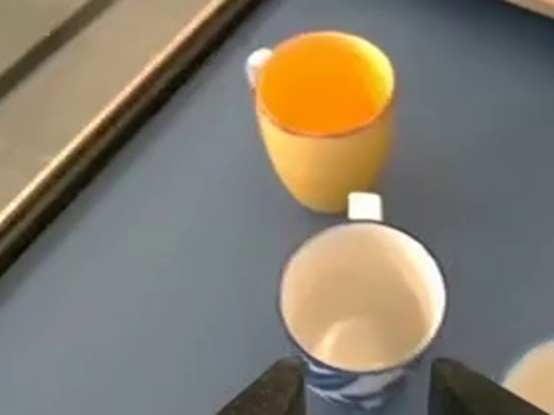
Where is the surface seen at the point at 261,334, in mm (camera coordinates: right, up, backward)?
(-10, -83, -416)

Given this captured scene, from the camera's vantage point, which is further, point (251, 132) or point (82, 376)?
point (251, 132)

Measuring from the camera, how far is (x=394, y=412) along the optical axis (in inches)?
14.90

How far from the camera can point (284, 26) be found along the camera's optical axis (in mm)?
567

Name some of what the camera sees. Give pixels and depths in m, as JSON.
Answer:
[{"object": "white mug", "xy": [360, 312], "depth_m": 0.390}, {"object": "orange mug", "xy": [324, 114], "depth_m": 0.431}]

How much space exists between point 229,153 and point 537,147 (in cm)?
23.0

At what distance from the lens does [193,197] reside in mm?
480

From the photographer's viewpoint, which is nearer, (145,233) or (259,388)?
(259,388)

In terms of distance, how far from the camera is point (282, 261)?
44.3 centimetres

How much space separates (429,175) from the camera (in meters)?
0.468

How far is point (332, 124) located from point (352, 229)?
12.3 cm

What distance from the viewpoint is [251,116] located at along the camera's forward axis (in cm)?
51.6

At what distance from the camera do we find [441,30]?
546 mm

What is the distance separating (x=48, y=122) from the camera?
1.734 meters

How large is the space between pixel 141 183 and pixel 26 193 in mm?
84

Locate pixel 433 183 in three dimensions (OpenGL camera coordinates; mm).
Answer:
(114, 17, -465)

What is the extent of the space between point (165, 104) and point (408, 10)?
22.1 cm

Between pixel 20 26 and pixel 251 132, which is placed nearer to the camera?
pixel 251 132
